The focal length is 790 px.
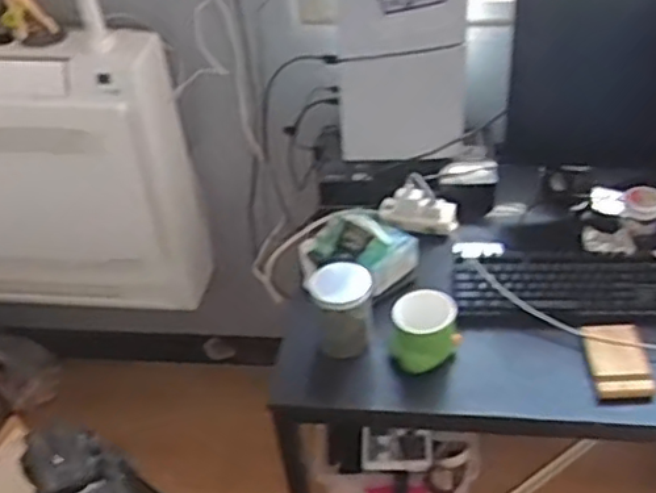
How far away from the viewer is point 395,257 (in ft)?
4.11

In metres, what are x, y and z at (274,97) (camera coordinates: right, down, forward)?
(-0.101, -0.283, 1.509)

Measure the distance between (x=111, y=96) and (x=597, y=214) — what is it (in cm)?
90.4

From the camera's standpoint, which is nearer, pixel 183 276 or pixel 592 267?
pixel 592 267

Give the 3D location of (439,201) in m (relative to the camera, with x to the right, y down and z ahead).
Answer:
(0.200, -0.080, 1.396)

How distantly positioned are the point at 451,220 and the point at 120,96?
62.7 cm

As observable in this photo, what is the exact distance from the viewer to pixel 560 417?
3.571 feet

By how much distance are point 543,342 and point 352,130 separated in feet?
1.86

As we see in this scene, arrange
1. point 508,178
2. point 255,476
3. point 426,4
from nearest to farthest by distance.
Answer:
point 426,4
point 508,178
point 255,476

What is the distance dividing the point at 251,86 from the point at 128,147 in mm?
255

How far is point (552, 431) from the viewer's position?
110.4 cm

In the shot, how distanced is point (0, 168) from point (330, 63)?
0.68 meters

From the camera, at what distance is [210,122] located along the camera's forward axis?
5.279ft

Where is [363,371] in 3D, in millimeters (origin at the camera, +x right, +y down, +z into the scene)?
(54, 187, 1180)

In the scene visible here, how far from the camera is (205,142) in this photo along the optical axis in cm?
165.3

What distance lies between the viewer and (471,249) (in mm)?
1323

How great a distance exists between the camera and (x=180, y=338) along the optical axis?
2192mm

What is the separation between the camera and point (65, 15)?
4.845 feet

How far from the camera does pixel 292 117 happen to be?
1533 mm

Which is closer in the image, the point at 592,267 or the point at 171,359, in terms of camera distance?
the point at 592,267

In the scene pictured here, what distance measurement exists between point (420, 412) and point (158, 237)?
2.500 feet

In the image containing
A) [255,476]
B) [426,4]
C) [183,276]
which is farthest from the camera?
[255,476]
